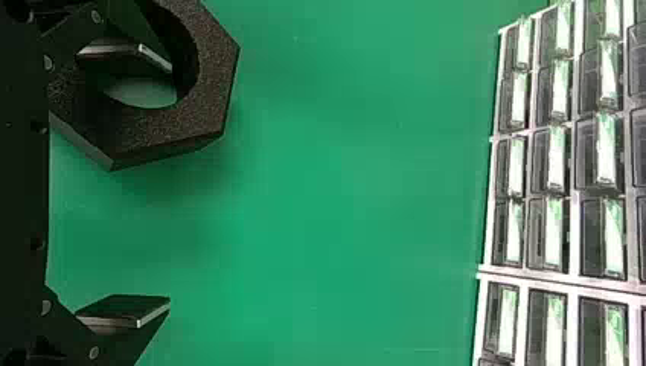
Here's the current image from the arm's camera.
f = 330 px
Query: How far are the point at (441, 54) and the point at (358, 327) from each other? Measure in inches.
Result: 12.3 in
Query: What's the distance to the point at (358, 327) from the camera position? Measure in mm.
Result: 298 mm
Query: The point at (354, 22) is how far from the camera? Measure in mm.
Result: 319 mm
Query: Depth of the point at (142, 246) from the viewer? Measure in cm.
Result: 21.5 cm
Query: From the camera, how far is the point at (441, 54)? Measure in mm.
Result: 383 mm
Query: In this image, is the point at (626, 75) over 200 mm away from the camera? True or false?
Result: true
